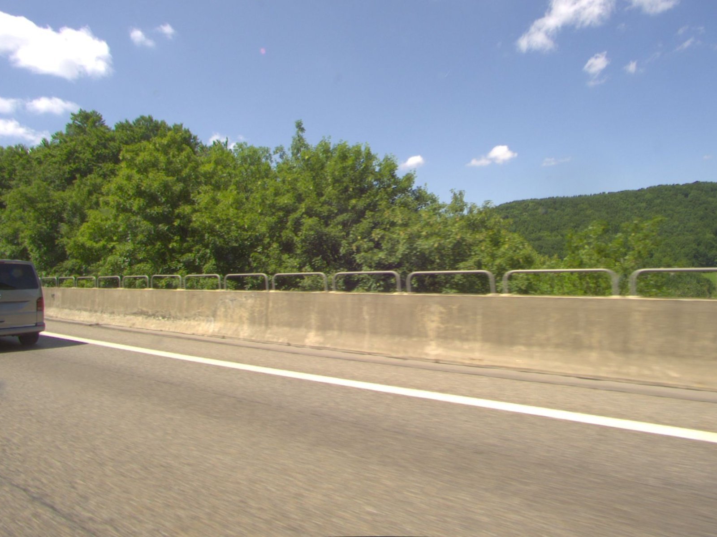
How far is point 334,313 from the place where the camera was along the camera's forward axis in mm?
9354

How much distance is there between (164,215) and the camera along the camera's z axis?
83.1ft

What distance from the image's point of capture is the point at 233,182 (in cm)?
3026

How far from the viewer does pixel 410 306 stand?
8.22 meters

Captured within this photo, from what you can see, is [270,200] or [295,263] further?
[270,200]

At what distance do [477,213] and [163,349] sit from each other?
17.2 m

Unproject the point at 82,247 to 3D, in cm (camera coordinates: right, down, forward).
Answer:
(-1801, -133, 2956)

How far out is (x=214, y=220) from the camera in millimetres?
19848

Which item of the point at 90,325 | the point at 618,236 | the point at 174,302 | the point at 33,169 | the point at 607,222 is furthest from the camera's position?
the point at 33,169

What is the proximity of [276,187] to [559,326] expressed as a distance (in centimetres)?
1713

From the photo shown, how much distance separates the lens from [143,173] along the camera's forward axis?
24.1 m

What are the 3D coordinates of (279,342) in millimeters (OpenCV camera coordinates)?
(-1789, 1609, 10061)

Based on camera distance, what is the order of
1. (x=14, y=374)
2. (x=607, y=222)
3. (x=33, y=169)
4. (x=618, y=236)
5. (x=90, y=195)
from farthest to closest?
(x=33, y=169), (x=90, y=195), (x=618, y=236), (x=607, y=222), (x=14, y=374)

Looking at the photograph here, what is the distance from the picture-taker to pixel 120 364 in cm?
782

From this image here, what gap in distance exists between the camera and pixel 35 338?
10438 millimetres

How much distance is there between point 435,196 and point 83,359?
61.8ft

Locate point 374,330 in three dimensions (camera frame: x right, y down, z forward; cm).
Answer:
(33, 117, 868)

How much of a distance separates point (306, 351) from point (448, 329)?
9.91 ft

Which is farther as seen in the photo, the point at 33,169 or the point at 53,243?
the point at 33,169

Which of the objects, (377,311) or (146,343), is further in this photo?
(146,343)

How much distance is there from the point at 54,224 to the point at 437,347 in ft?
130

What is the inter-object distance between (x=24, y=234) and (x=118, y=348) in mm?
41436

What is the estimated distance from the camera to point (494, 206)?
77.2 ft
